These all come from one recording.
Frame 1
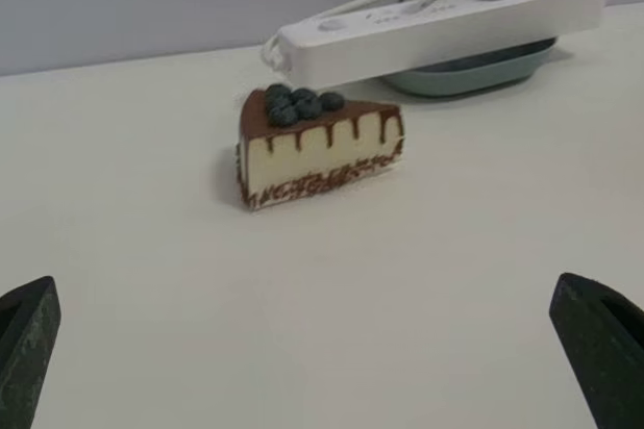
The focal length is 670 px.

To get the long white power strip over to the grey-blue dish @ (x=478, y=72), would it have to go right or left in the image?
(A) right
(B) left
(A) right
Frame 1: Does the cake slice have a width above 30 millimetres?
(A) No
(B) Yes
(B) Yes
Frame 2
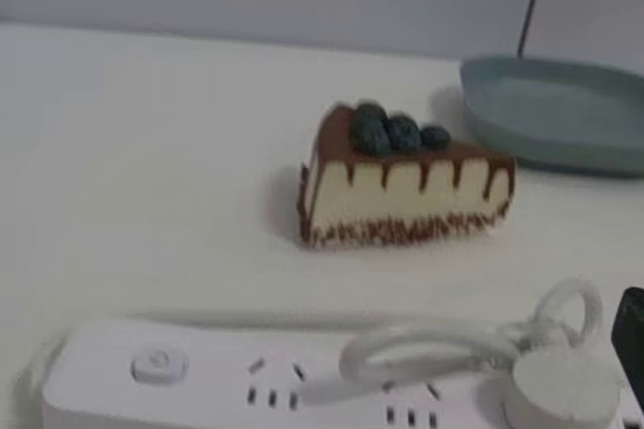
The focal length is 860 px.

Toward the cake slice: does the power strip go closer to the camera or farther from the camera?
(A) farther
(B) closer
(A) farther
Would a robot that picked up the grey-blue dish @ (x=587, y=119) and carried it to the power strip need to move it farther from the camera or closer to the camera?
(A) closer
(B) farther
(A) closer
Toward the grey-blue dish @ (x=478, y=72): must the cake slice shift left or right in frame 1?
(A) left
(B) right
(B) right
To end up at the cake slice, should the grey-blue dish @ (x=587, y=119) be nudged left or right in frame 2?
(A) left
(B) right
(A) left
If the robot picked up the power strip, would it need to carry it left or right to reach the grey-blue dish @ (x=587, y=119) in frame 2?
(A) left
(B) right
(B) right
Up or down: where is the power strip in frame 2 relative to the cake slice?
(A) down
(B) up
(A) down
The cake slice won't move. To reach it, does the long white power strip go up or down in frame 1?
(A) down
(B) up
(A) down
